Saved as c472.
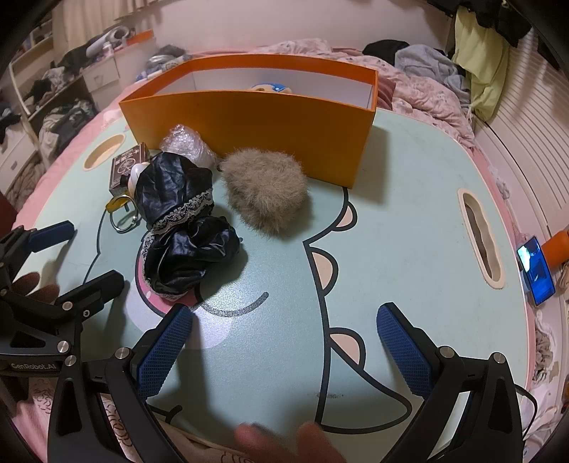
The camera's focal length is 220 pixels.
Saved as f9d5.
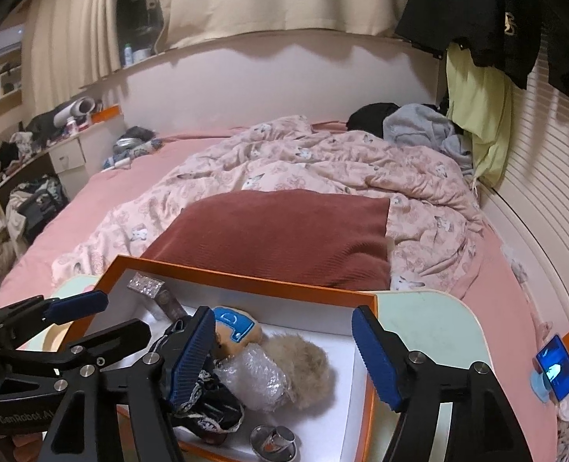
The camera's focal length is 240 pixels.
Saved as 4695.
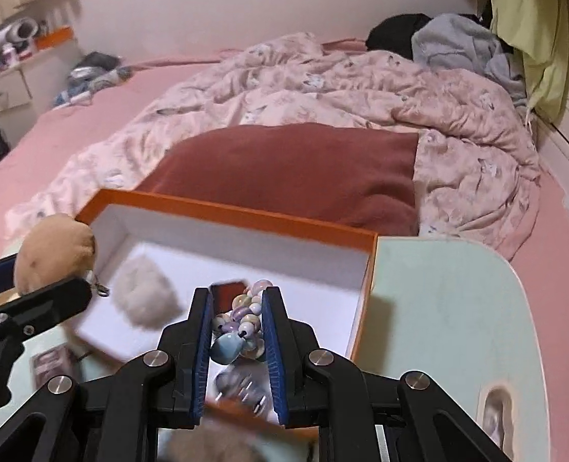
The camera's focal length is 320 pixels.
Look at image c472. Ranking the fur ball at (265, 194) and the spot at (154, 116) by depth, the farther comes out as the spot at (154, 116).
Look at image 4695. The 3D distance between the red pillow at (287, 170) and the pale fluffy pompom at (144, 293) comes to 202 mm.
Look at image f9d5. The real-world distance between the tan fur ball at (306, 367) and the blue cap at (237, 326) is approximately 65 mm.
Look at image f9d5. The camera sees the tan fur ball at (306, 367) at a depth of 148 mm.
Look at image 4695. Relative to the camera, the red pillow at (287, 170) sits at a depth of 346 mm.
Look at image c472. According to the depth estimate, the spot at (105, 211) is 154 mm from the camera.
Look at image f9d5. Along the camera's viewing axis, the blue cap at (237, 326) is 179 mm out.
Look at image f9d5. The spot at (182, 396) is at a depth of 59 mm.
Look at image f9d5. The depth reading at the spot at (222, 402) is 115 mm.
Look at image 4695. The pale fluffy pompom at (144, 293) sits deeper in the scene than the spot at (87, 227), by 83 mm.
